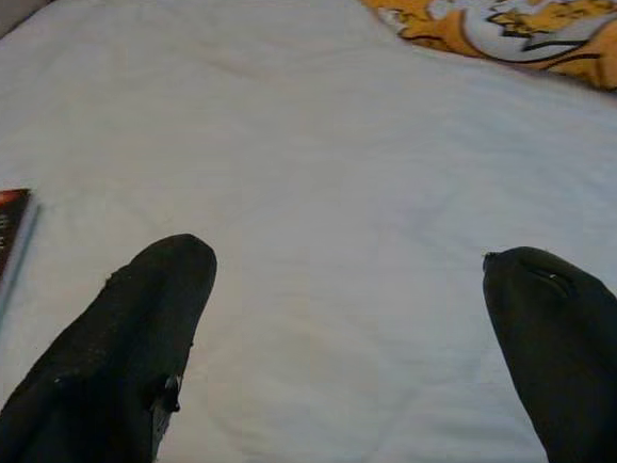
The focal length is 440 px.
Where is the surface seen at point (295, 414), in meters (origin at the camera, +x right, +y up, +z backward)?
(-0.008, -0.117, -0.279)

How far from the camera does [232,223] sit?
15.58 inches

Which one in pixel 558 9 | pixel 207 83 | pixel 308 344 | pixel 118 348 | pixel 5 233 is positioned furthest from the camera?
pixel 558 9

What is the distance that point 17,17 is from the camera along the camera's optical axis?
35.49 inches

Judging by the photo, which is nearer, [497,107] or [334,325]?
[334,325]

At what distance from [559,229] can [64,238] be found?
0.433 m

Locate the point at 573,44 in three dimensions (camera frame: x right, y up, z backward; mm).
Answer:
(332, 234, -539)

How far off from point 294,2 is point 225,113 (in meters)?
0.479

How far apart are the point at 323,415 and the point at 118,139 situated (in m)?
0.406

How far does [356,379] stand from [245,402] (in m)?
0.074

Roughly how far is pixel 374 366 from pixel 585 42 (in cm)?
50.1

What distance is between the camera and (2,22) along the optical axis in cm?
85.6

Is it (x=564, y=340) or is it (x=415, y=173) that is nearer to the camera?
(x=564, y=340)

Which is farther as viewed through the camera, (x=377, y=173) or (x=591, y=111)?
(x=591, y=111)

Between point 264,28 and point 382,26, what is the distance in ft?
0.702

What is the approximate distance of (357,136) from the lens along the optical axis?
19.51 inches

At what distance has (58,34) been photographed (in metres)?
0.837

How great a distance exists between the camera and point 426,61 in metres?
0.645

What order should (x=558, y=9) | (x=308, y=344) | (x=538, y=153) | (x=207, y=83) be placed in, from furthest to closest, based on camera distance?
(x=558, y=9) > (x=207, y=83) > (x=538, y=153) > (x=308, y=344)

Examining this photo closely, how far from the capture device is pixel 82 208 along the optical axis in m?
0.422

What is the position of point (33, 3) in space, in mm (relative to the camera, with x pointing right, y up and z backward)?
(-610, 505, -971)

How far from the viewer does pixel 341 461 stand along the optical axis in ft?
0.876

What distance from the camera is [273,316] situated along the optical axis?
0.321m
